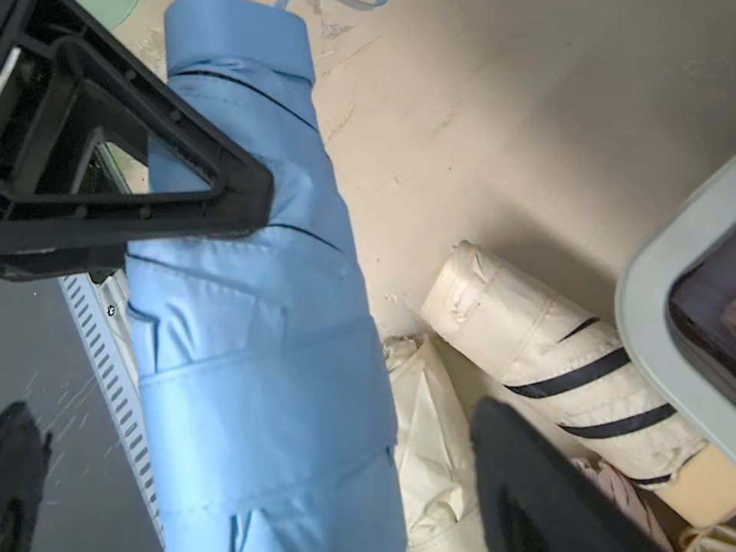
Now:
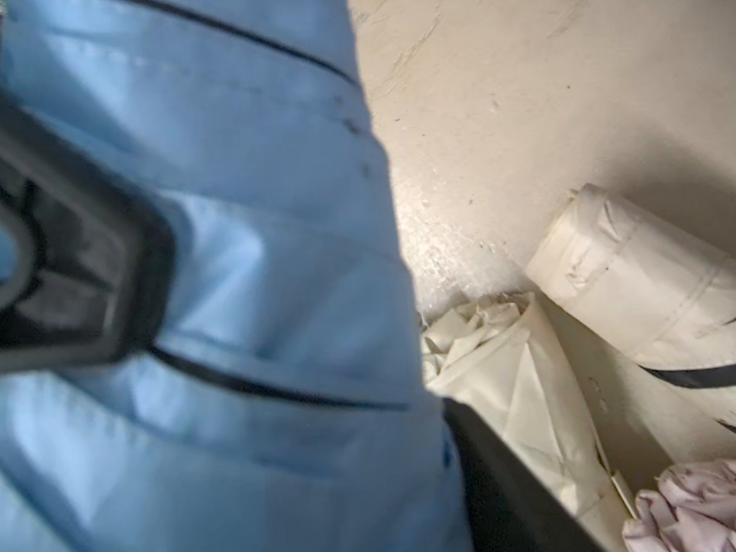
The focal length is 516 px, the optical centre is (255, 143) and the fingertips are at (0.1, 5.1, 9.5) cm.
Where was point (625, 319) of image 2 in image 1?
[492, 346]
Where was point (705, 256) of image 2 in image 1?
[543, 293]
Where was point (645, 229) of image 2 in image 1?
[503, 273]
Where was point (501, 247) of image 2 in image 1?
[401, 298]
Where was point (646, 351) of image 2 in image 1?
[508, 371]
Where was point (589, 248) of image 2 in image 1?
[465, 289]
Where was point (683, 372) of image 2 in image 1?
[534, 385]
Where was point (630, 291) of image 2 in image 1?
[495, 321]
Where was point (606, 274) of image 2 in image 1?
[478, 308]
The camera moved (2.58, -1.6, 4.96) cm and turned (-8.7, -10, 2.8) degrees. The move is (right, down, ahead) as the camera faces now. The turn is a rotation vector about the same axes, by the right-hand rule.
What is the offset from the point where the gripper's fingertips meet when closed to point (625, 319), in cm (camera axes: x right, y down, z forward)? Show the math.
In image 1: (492, 346)
Lens distortion: small, but non-square pixels can throw off triangulation
Depth ~ 21.7 cm
Right of the camera ~ 15.6 cm
Down from the camera ~ 6.9 cm
Offset = (right, down, depth) - fingertips = (15.6, 6.9, 21.7) - (0.1, 5.1, 9.5) = (15.5, 1.8, 12.2) cm
Is that point where the fingertips would close? no
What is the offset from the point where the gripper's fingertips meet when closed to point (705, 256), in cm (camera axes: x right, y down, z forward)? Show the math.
In image 1: (543, 293)
Lens distortion: small, but non-square pixels can throw off triangulation
Depth ~ 20.3 cm
Right of the camera ~ 17.8 cm
Down from the camera ~ 4.2 cm
Offset = (right, down, depth) - fingertips = (17.8, 4.2, 20.3) - (0.1, 5.1, 9.5) = (17.7, -0.9, 10.8) cm
Is that point where the fingertips would close? no
